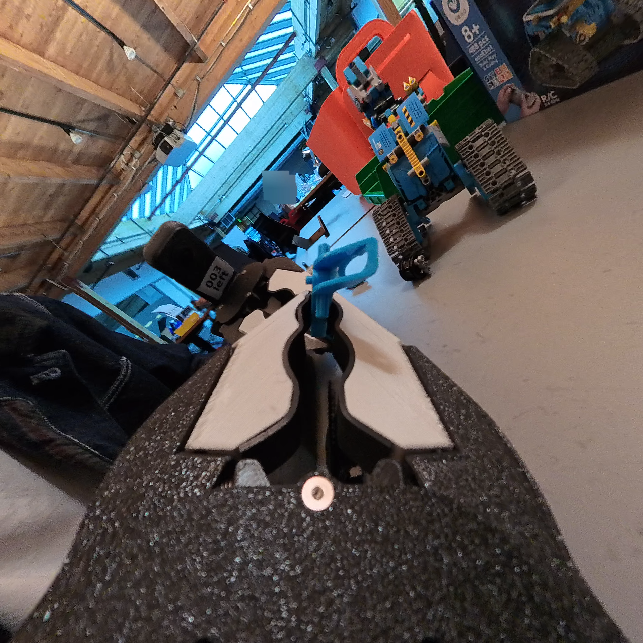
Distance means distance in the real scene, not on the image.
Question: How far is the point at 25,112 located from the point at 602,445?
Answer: roughly 193.1 in

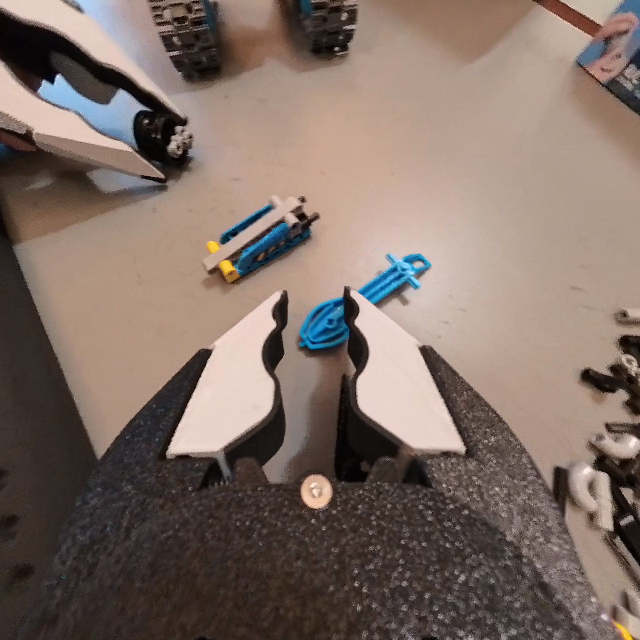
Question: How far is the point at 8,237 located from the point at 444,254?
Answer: roughly 11.7 in

